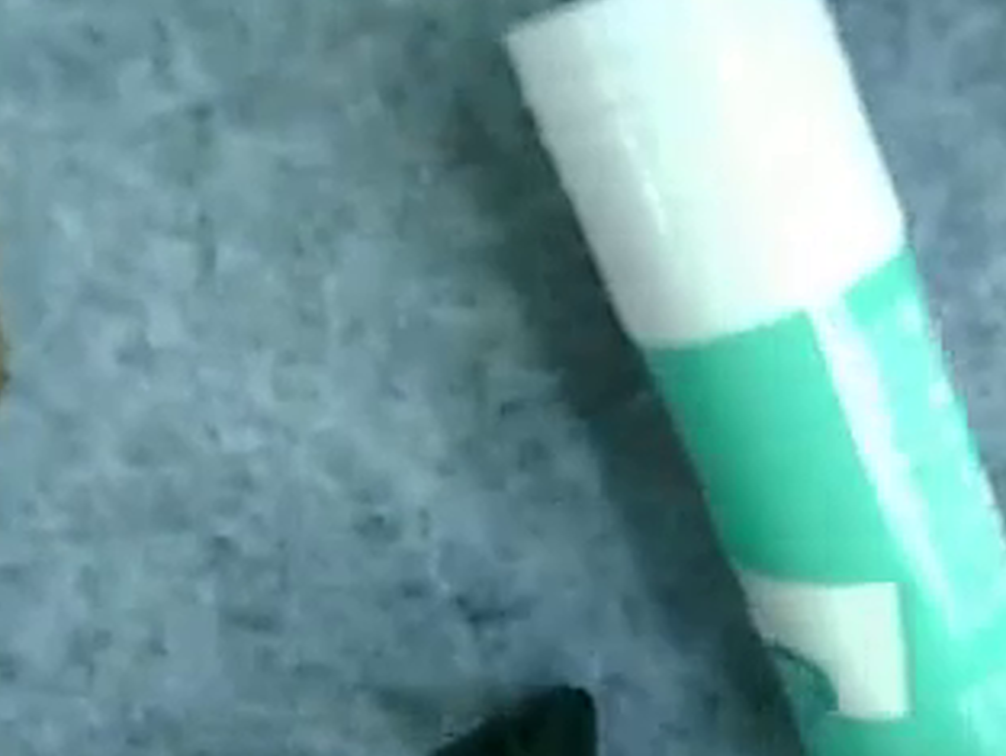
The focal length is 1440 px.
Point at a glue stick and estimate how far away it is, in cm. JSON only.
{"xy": [827, 487], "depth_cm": 9.6}
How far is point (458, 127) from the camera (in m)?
0.103
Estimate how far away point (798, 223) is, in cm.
9.0
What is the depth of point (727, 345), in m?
0.092
